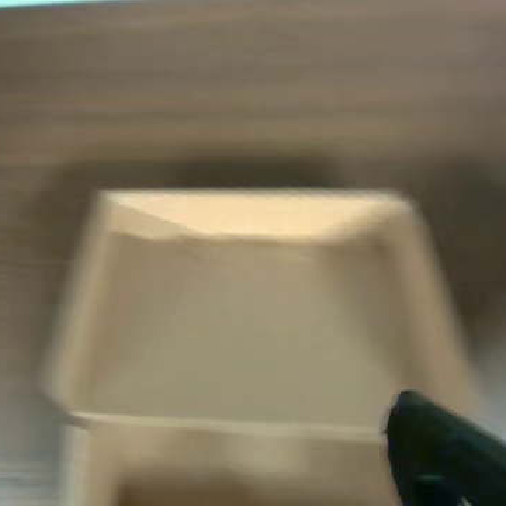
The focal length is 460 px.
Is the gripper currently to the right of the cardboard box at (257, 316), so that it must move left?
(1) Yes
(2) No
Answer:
2
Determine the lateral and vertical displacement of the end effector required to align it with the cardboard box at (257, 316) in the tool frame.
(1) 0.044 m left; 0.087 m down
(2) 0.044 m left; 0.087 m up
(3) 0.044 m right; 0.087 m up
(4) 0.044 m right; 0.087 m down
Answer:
4
